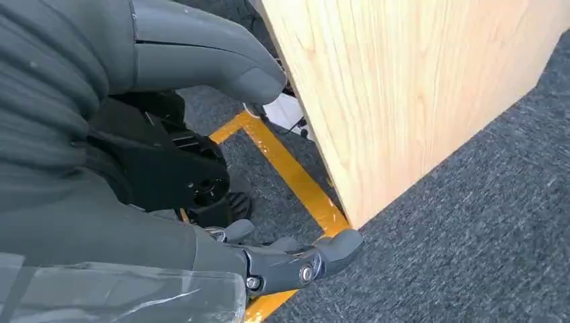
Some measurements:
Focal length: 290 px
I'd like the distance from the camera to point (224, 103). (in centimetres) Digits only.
103.1

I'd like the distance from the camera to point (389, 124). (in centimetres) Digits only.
45.0

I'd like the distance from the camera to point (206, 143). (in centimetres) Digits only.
36.5

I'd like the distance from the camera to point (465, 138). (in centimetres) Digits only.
65.4

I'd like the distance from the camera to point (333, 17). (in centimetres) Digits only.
27.8

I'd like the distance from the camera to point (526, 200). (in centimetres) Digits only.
57.5

